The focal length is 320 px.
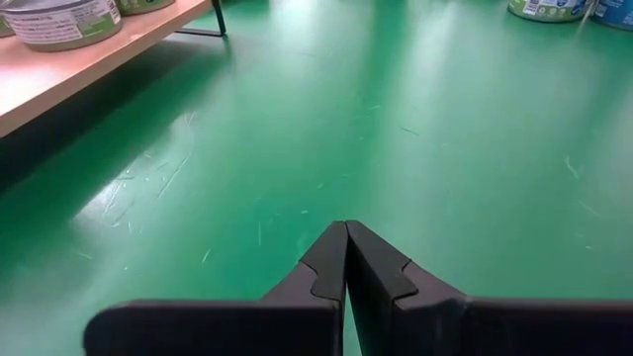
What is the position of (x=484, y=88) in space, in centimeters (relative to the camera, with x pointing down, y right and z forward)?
(-8.1, 14.4, 27.8)

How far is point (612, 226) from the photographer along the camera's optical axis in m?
0.171

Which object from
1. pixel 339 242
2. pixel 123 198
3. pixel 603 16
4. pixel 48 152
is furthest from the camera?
pixel 603 16

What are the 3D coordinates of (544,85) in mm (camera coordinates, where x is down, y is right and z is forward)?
(-83, 197, 276)

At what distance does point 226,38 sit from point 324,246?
0.377m

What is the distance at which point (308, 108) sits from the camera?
0.270 meters

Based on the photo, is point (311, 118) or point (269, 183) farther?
point (311, 118)

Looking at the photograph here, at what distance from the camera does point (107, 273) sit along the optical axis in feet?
0.548

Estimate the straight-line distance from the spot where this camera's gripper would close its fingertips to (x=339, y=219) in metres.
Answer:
0.076

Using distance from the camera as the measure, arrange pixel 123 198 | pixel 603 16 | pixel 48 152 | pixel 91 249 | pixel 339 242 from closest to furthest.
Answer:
pixel 339 242 < pixel 91 249 < pixel 123 198 < pixel 48 152 < pixel 603 16

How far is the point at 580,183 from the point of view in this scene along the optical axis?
194 mm

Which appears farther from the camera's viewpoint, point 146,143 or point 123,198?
point 146,143

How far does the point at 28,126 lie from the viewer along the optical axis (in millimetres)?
270

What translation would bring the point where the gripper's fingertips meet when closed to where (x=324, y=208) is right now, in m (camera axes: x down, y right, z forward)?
(-0.003, -0.006, 0.082)

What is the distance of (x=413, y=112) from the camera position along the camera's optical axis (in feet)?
0.842

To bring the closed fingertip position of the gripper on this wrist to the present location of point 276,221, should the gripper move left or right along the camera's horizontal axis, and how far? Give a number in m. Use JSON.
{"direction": "left", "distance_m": 0.035}

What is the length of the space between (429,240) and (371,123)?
0.112 m

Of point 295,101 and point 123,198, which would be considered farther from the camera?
point 295,101

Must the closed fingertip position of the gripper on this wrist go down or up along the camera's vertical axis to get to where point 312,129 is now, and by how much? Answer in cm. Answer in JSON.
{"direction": "up", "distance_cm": 5.9}

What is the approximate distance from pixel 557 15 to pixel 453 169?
299mm

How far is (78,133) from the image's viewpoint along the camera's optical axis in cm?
25.9

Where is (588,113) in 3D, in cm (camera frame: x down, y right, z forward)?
(-5.2, 20.8, 24.4)

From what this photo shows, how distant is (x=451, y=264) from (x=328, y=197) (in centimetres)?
7.8

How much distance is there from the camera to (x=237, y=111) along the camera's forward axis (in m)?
0.271

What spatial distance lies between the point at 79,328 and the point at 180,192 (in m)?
0.088

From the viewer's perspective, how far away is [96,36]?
0.275 m

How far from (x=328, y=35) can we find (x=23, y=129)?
31.1 centimetres
